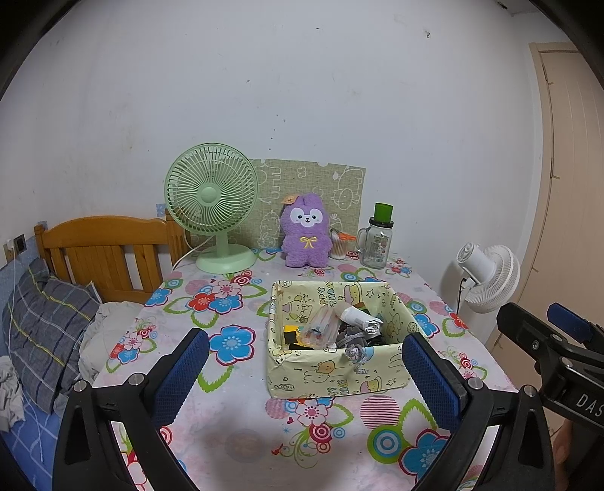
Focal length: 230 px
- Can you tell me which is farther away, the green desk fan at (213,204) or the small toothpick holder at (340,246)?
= small toothpick holder
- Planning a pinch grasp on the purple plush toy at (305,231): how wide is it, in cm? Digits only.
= 12.5
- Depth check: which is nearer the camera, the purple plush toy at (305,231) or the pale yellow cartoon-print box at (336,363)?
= pale yellow cartoon-print box
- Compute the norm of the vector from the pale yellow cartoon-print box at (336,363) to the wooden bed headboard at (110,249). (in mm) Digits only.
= 889
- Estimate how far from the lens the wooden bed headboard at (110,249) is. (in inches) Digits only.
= 25.6
